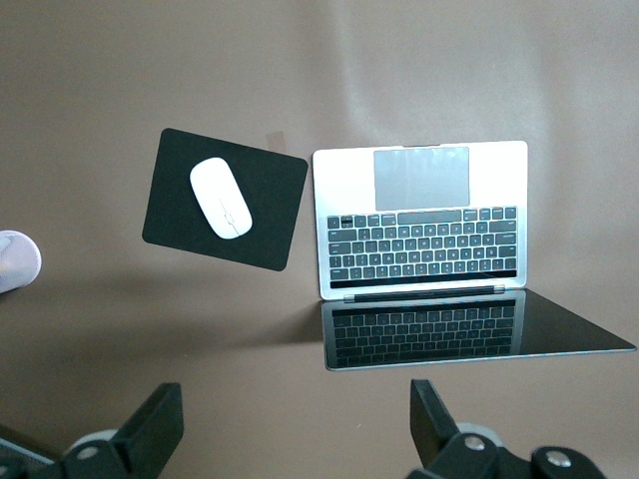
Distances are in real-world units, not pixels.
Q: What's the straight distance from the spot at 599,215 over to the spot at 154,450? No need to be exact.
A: 64 cm
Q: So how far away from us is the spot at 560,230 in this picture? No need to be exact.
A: 56 cm
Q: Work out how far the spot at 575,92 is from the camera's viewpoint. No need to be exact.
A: 54 cm
